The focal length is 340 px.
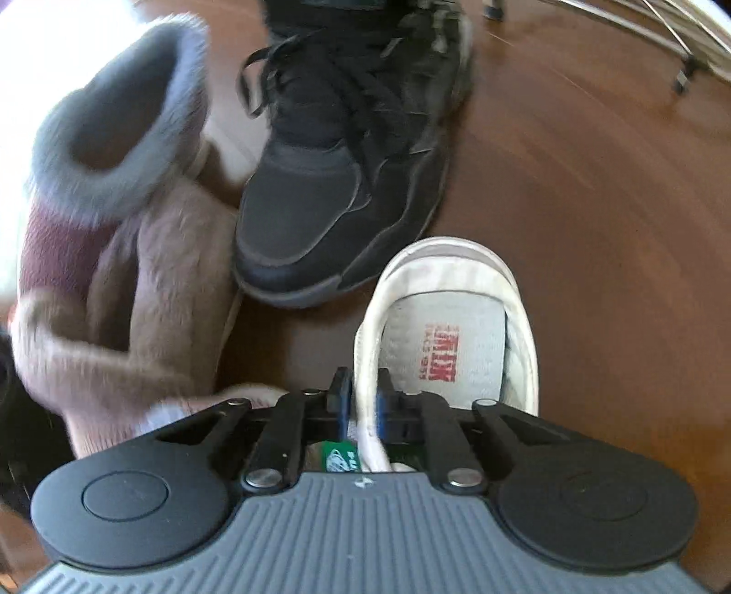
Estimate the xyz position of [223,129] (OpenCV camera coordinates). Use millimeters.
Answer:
(-147, -169, 281)

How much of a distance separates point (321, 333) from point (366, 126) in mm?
127

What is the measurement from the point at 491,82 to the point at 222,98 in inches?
10.93

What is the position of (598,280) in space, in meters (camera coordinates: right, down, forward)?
(0.151, -0.013, 0.190)

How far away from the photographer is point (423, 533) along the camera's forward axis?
0.153 ft

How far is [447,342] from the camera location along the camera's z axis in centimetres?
14.3

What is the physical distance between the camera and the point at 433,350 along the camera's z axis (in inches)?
5.62

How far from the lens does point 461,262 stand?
0.471 ft

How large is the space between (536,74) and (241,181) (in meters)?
0.290

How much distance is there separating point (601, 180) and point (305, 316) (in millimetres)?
243

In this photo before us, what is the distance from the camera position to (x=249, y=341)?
21.6 cm

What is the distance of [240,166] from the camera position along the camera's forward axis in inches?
10.31

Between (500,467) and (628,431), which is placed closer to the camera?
(500,467)

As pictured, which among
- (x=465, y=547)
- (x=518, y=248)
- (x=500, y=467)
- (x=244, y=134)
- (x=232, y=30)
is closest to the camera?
(x=465, y=547)

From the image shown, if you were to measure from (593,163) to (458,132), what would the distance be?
0.113 m

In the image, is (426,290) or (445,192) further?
(445,192)

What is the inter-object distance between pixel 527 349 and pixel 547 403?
7.2 cm

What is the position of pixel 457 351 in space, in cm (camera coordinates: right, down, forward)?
(3.6, 2.2, 14.1)

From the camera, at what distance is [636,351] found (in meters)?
0.174

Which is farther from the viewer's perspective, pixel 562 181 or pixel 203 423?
pixel 562 181

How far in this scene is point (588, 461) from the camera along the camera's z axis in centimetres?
5.8

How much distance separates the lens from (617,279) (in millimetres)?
188

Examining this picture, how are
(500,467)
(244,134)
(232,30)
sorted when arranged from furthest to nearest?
(232,30) > (244,134) > (500,467)
